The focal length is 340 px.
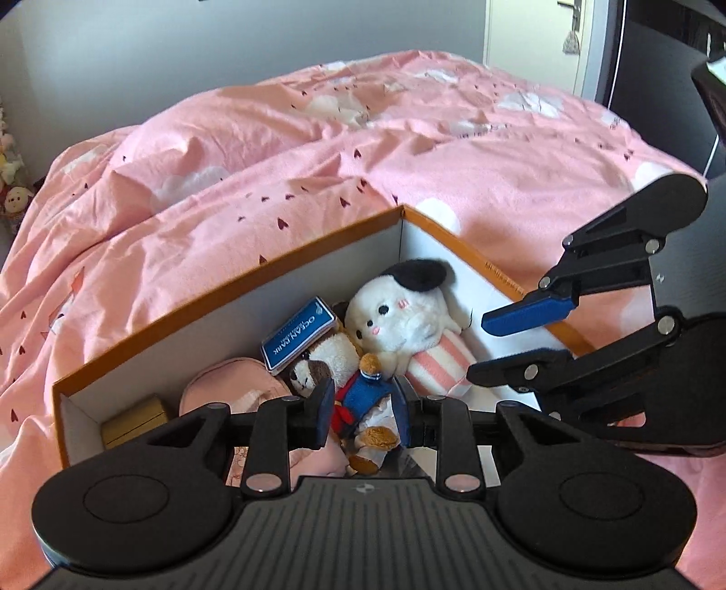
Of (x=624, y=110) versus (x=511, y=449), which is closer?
(x=511, y=449)

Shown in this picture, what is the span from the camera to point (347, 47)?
1.534 metres

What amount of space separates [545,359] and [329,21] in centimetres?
201.4

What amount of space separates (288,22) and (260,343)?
6.091ft

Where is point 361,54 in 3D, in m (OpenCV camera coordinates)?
(-0.015, -1.454, 1.600)

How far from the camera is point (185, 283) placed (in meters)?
0.286

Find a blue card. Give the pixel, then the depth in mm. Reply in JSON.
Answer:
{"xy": [299, 336], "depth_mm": 232}

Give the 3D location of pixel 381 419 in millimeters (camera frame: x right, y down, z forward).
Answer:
(11, 73, 205)

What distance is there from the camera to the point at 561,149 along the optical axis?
0.372 m

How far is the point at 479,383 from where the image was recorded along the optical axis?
0.539 ft

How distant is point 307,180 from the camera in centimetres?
40.2

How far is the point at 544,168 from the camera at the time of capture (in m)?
0.313

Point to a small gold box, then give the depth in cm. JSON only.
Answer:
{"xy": [134, 419], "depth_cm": 18.7}

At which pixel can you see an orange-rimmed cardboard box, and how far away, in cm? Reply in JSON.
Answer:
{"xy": [226, 290], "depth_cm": 20.0}

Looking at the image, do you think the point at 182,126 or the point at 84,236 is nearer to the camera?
the point at 84,236

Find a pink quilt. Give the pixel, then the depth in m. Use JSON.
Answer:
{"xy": [317, 150], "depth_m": 0.443}

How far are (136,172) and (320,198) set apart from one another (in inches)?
12.77

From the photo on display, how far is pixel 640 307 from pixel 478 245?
0.519 ft

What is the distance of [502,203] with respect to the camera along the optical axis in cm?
29.3

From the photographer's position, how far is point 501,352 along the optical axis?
0.785 feet

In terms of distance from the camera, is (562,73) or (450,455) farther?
(562,73)
